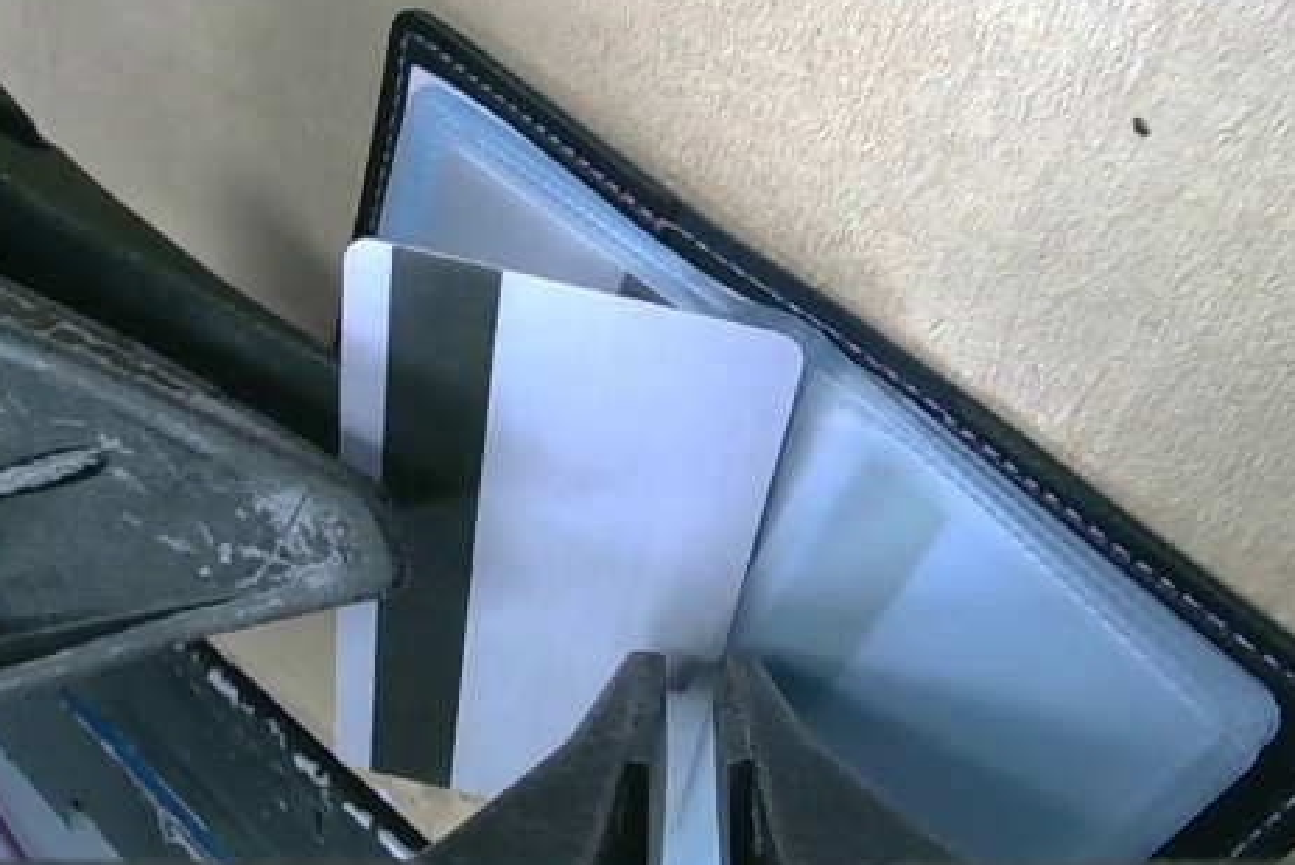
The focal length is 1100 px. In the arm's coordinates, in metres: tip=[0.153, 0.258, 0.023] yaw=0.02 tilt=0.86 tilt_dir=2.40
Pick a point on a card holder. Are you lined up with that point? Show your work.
Card holder: at (1022, 667)
Going straight down, the gripper lands at: (718, 660)
Offset right in the picture ≈ 0.041 m
Offset up in the picture ≈ 0.009 m
Picture right, in the arm's axes = (cos(yaw), sin(yaw)) = (cos(0.02), sin(0.02)) = (1.000, 0.020)
Picture up, in the arm's axes = (-sin(yaw), cos(yaw)) = (-0.020, 1.000)
Move = offset right × picture right + offset up × picture up = 0.041 × (1.000, 0.020) + 0.009 × (-0.020, 1.000) = (0.041, 0.010) m
Target = tip + move = (0.153, 0.258) + (0.041, 0.010) = (0.194, 0.268) m
Distance to move = √(0.041² + 0.010²) = 0.042 m
Lined up (within 0.02 m)? 0.042 ≥ 0.02, so no
